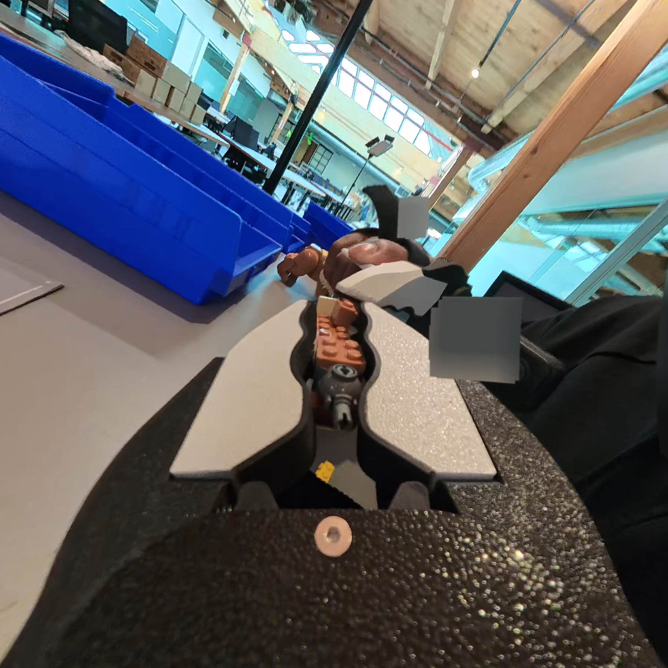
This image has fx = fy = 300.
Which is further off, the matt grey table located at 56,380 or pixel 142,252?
pixel 142,252
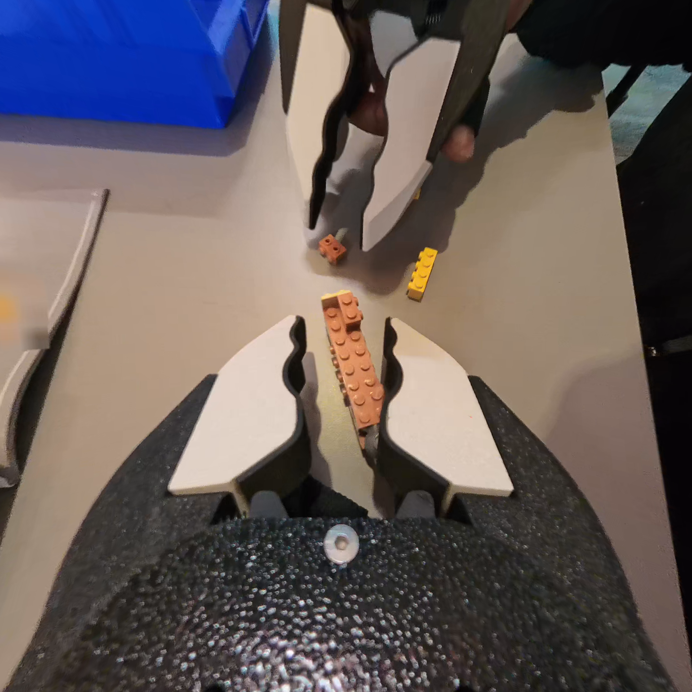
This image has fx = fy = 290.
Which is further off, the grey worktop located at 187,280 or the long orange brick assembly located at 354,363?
the grey worktop
